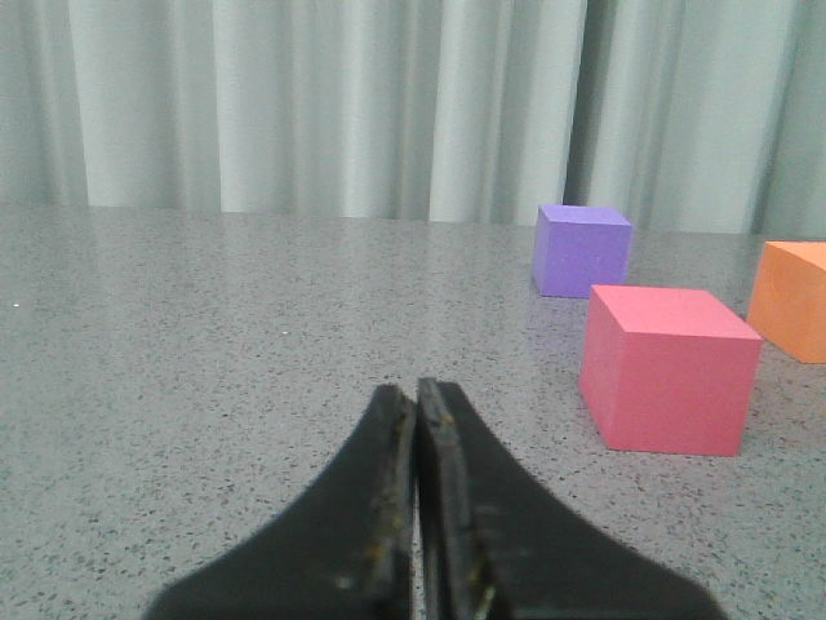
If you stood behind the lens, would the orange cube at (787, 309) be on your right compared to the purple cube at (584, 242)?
yes

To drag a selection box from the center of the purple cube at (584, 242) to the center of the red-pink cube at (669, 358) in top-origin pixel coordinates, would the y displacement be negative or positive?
positive

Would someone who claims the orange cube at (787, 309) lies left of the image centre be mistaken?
yes

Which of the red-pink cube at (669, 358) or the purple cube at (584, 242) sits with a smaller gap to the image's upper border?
the purple cube

